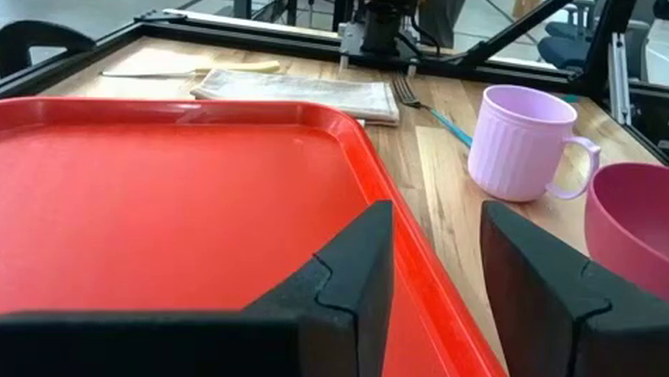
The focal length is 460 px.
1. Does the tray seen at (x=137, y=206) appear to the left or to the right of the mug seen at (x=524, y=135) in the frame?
left
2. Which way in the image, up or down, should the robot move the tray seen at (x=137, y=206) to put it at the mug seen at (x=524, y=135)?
up
